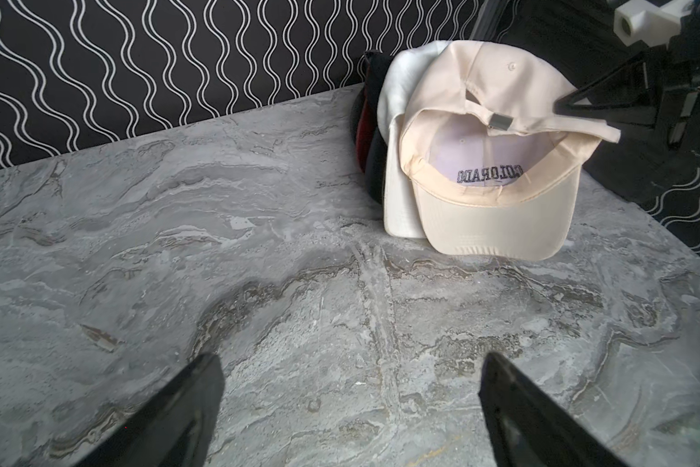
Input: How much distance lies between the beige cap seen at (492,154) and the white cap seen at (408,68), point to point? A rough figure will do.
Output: 15 centimeters
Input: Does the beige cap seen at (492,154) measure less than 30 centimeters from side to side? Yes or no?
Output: yes
